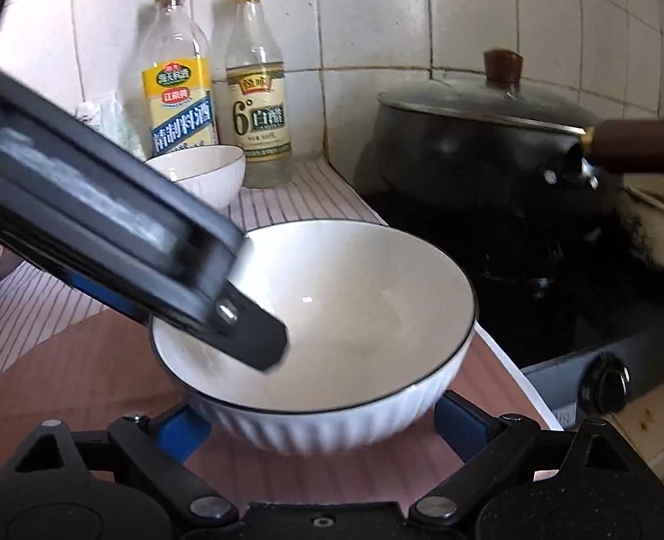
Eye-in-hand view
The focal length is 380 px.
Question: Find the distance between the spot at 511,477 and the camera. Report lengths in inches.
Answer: Somewhere near 2.5 inches.

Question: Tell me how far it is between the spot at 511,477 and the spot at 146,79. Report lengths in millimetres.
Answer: It comes to 443 millimetres.

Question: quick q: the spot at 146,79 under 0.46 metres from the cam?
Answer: yes

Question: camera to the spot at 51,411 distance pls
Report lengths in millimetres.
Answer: I'd estimate 154 millimetres.

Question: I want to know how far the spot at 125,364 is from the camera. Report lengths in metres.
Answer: 0.186 metres or so.

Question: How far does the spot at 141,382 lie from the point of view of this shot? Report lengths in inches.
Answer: Maybe 6.9 inches.

